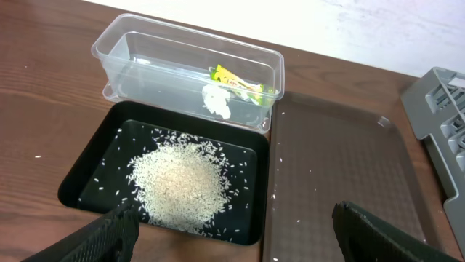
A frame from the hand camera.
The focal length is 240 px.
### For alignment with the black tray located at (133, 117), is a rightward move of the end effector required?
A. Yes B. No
B.

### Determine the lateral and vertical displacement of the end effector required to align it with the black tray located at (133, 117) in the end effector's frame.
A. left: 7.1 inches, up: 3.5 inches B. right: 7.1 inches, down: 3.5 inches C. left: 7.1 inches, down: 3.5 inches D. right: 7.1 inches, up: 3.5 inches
C.

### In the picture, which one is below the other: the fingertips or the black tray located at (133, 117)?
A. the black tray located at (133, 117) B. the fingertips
B.

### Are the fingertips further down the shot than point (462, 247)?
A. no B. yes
A.

